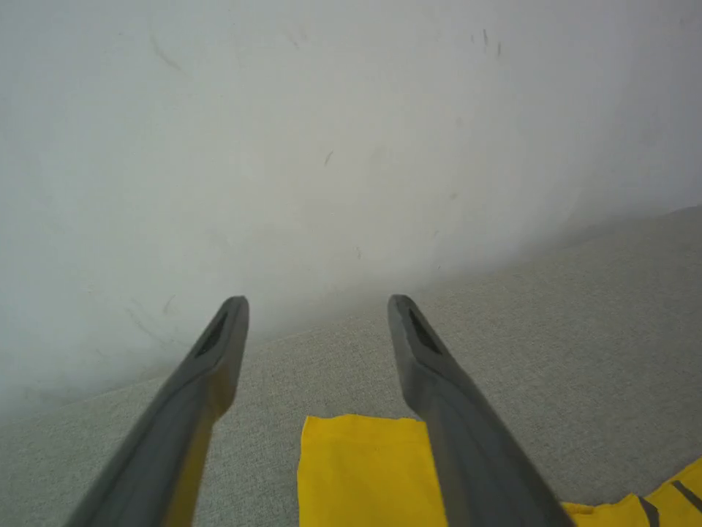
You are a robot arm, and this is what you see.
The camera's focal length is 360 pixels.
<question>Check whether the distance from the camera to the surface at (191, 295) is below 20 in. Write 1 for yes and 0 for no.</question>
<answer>1</answer>
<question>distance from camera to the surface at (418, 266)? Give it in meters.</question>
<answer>roughly 0.486 m</answer>
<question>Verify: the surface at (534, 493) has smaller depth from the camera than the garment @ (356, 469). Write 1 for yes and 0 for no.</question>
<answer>1</answer>
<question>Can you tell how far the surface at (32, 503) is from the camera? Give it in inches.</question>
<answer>roughly 8.9 in</answer>
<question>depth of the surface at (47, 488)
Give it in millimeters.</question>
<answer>roughly 233 mm</answer>
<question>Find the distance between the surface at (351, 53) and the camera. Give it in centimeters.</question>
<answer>roughly 29.1 cm</answer>
